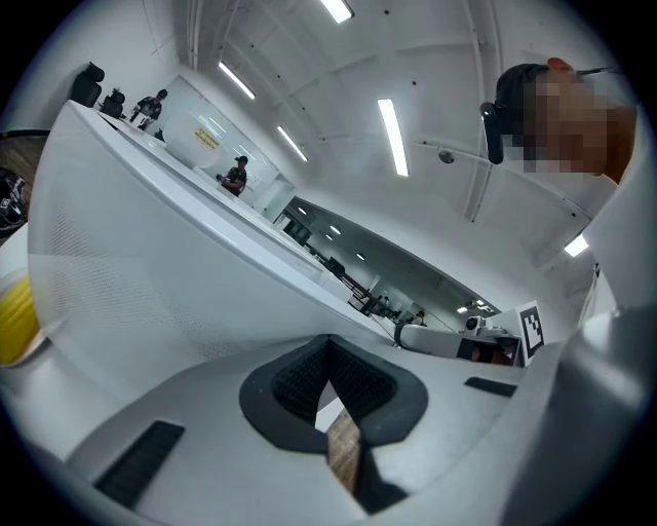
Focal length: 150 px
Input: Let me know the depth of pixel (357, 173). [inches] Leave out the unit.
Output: 165.5
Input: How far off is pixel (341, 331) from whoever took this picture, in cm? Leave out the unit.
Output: 11.5
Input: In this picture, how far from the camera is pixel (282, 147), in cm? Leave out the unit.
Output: 430.3
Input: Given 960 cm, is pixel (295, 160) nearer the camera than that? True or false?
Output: true
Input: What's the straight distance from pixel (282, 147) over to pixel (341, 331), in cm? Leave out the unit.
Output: 580.7
